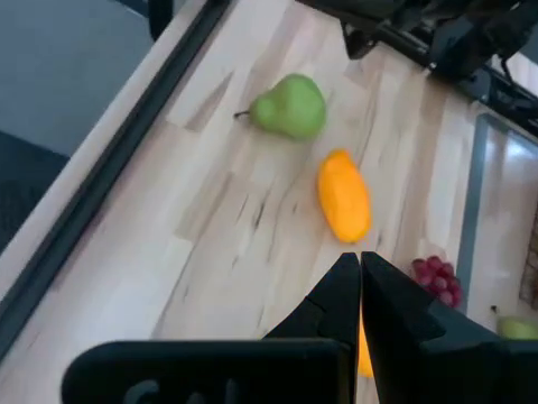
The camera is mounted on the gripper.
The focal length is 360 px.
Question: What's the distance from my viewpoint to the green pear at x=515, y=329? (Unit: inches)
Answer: 18

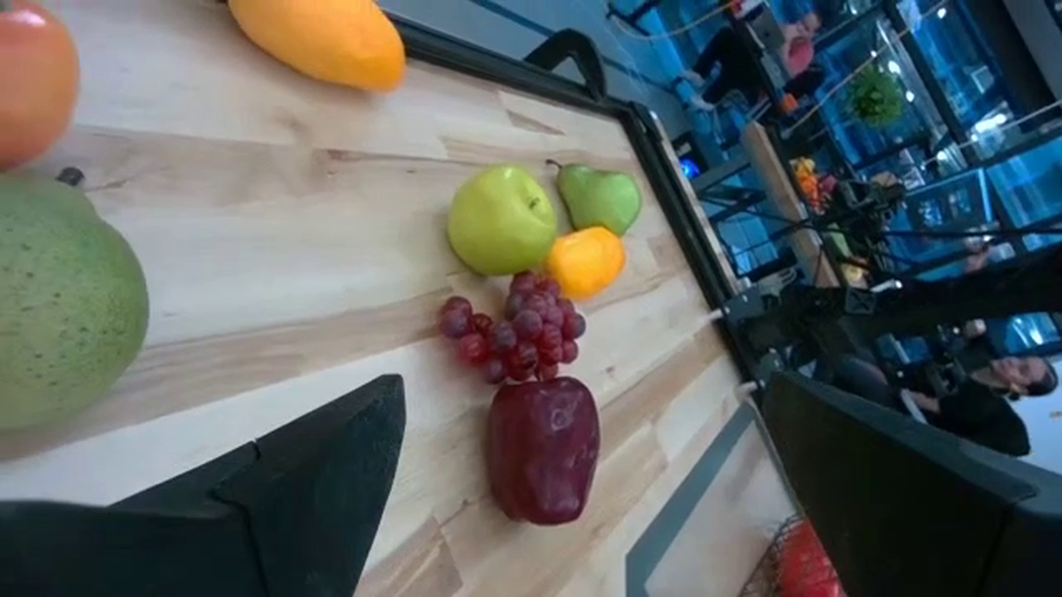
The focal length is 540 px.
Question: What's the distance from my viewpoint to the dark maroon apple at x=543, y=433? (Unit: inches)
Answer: 12

